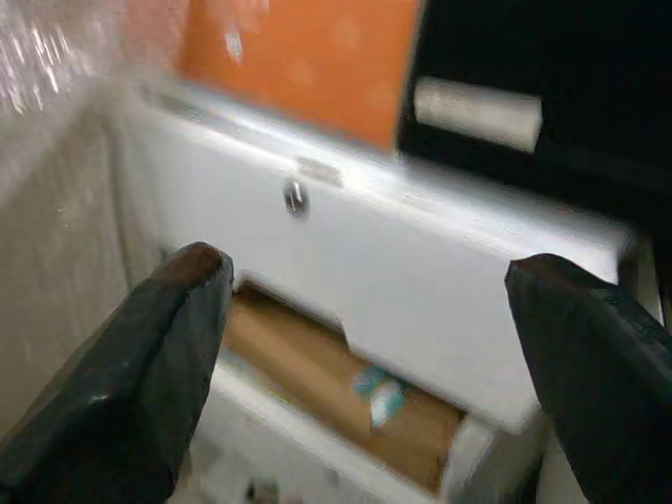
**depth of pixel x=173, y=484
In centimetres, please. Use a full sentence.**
From the lens, pixel x=173, y=484 is about 7.2 cm away.

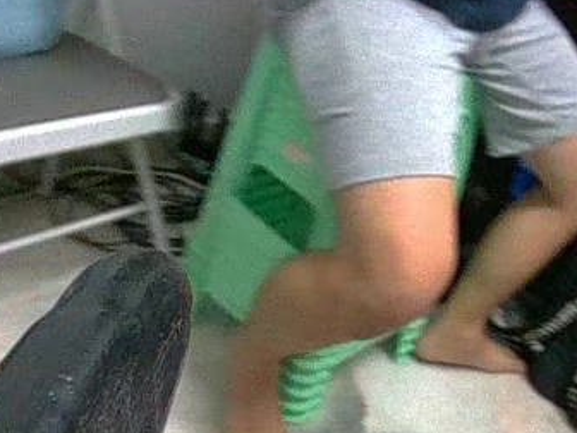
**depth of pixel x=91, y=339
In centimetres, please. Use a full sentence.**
From the lens, pixel x=91, y=339 is about 7.5 cm away.

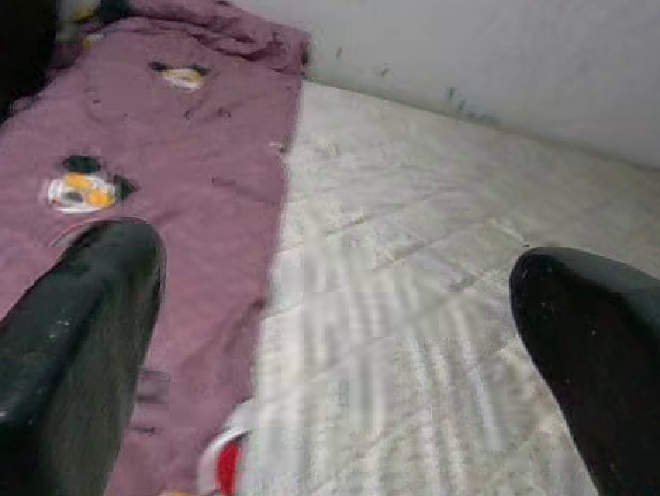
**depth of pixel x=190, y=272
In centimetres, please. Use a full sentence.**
From the lens, pixel x=190, y=272 is about 64.7 cm away.

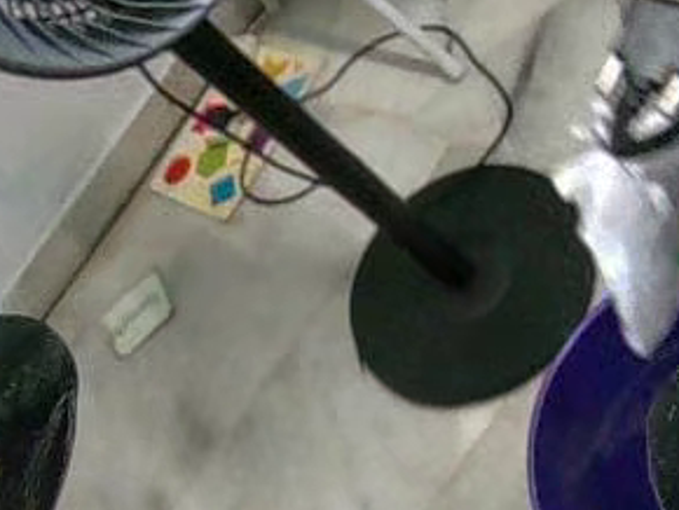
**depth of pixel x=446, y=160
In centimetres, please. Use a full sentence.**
From the lens, pixel x=446, y=160 is about 113.4 cm away.

